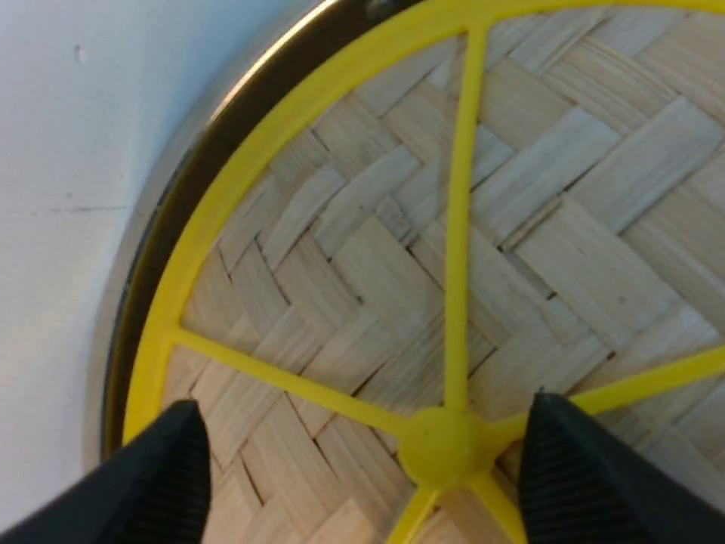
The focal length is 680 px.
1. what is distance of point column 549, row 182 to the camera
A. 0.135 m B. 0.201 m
A
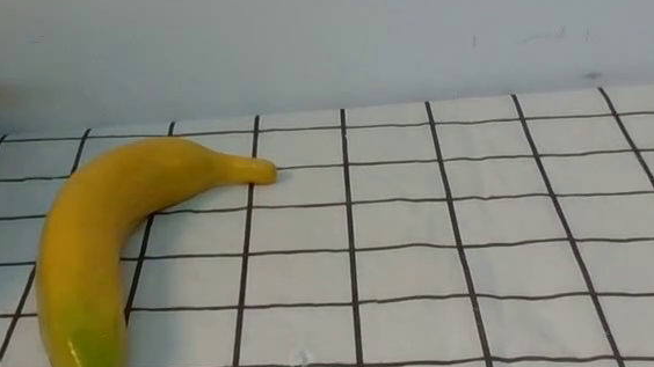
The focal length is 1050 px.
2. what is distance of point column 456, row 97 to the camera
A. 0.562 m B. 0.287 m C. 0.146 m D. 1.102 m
A
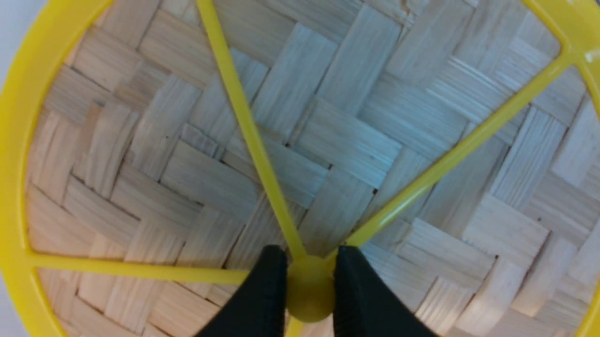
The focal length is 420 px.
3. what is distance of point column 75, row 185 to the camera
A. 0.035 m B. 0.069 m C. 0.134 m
C
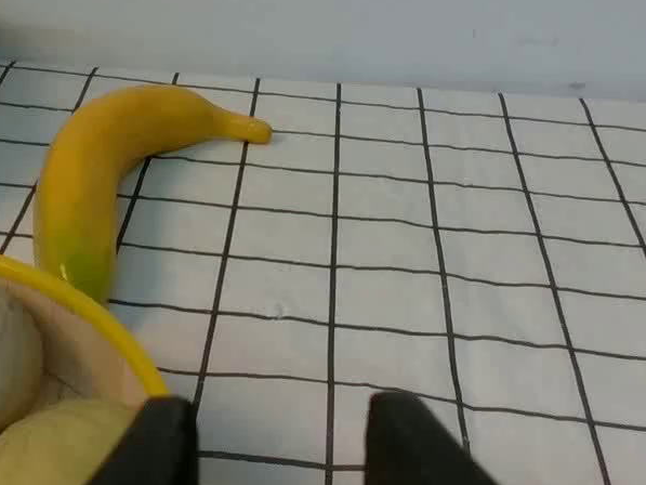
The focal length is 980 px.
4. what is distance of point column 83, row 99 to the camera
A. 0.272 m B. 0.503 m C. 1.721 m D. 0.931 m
B
